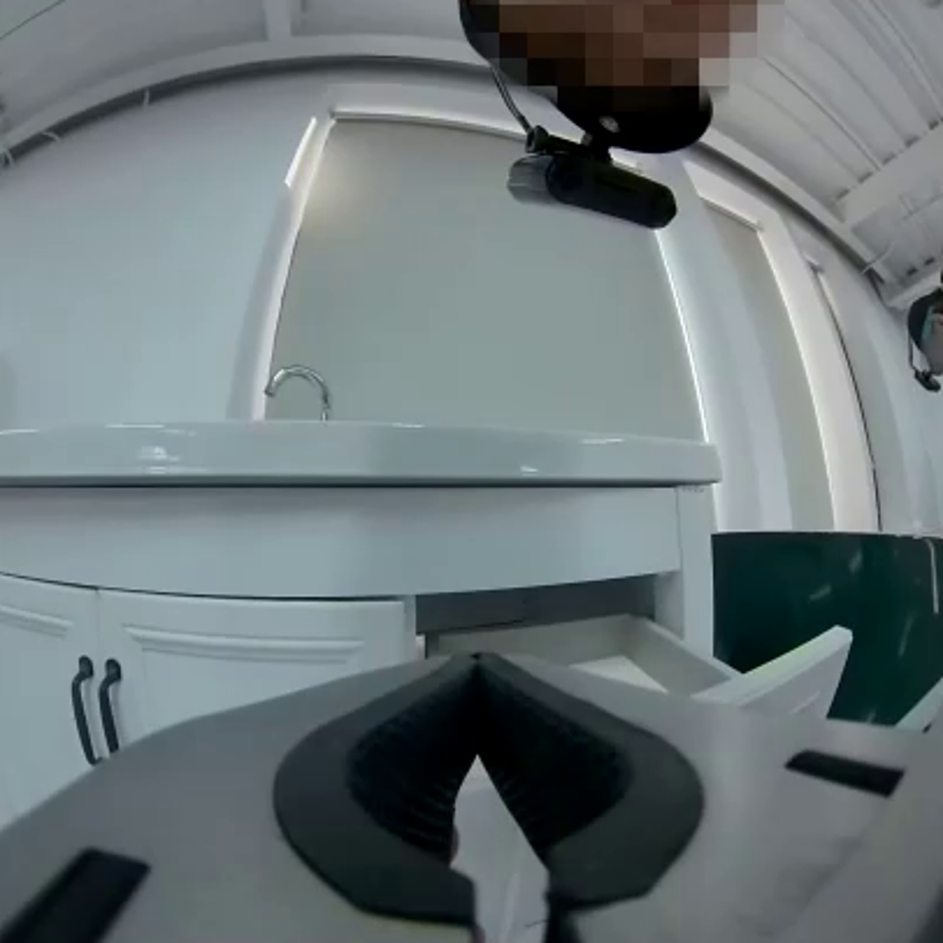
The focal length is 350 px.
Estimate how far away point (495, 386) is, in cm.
106.5
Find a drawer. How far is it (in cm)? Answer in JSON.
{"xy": [663, 653], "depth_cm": 33.8}
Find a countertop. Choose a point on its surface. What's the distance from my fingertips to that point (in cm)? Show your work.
Where the fingertips would meet: pixel (499, 649), depth ≈ 11.0 cm
Countertop: pixel (317, 454), depth ≈ 26.0 cm
Forward = object depth − fingertip depth = 26.0 − 11.0 = 15.0 cm
Right of the fingertips ≈ -13.2 cm
Down from the fingertips ≈ -8.1 cm
Straight-line distance = √(forward² + right² + down²) = √(15.0² + (-13.2)² + (-8.1)²) = 21.6 cm
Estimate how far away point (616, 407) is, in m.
1.153
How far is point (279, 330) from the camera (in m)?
0.949
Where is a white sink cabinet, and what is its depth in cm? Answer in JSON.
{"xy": [177, 621], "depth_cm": 23.5}
